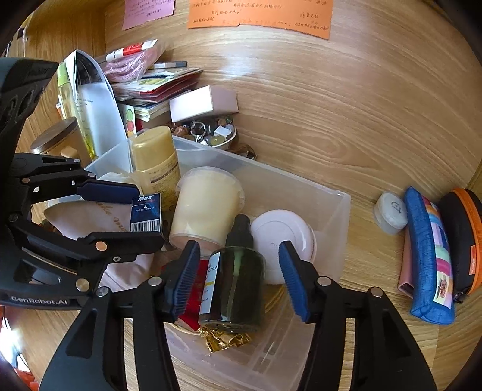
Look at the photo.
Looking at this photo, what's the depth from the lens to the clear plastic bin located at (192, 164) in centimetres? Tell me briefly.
Looks like 22.5 cm.
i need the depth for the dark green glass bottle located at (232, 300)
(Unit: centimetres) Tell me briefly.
It's 9.2 cm away.
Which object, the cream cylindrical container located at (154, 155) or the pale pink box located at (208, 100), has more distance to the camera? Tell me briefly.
Looks like the pale pink box.
